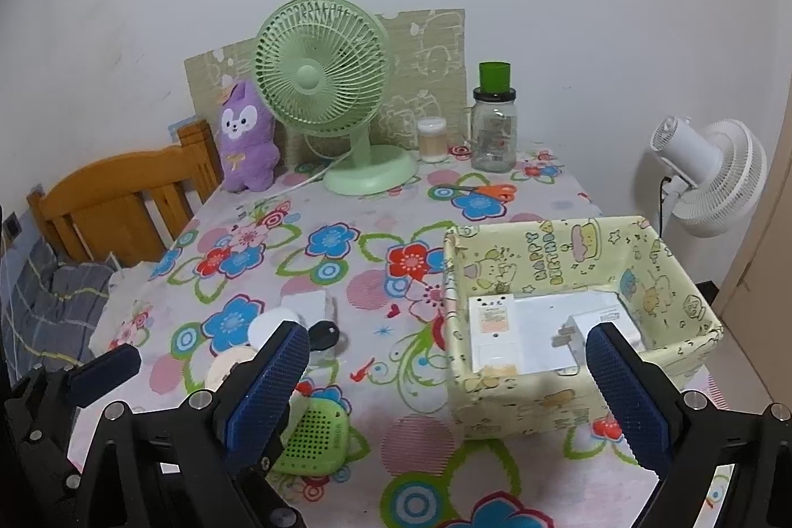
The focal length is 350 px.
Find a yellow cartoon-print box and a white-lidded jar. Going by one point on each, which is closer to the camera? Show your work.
Yellow cartoon-print box: pixel (618, 254), depth: about 32.1 cm
White-lidded jar: pixel (432, 129), depth: about 61.7 cm
Comparison: 32.1 < 61.7
Closer to the camera: yellow cartoon-print box
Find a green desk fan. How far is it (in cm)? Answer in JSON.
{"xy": [321, 57], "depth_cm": 39.4}
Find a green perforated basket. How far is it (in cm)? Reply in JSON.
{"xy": [318, 444], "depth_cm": 22.6}
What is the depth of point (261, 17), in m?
0.52
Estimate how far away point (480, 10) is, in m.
0.57
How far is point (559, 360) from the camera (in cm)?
28.6
